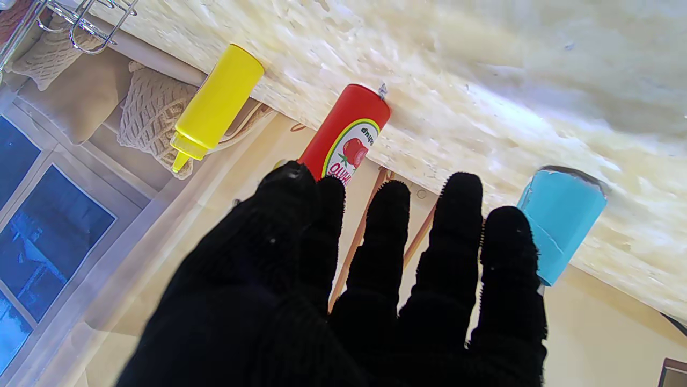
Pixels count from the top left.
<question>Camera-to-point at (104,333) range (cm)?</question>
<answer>45.9</answer>
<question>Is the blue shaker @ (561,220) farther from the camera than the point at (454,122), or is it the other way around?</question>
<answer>point at (454,122)</answer>
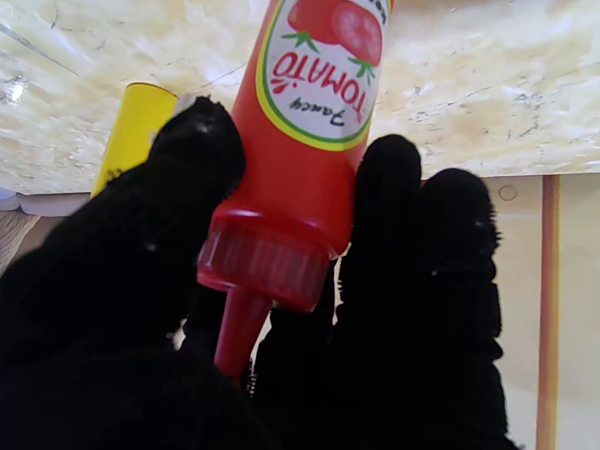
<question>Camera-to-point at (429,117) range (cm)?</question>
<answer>23.1</answer>
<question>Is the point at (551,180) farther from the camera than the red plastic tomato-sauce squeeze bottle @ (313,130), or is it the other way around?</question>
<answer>point at (551,180)</answer>
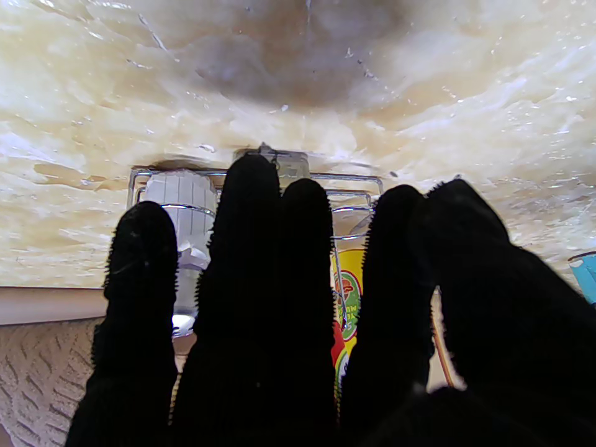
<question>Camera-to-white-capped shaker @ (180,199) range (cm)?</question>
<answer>19.3</answer>
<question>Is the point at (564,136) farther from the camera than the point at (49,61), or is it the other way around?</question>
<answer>point at (564,136)</answer>
